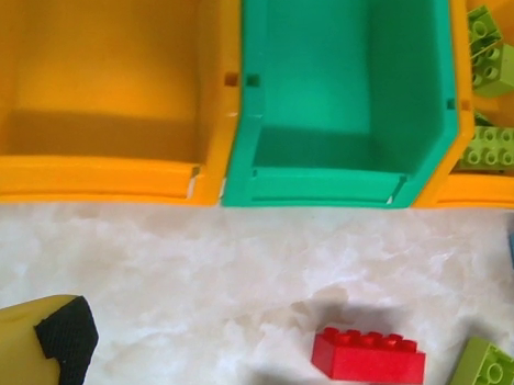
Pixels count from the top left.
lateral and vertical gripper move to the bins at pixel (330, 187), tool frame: right: 1.5 cm / down: 5.2 cm
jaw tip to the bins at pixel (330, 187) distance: 16.2 cm
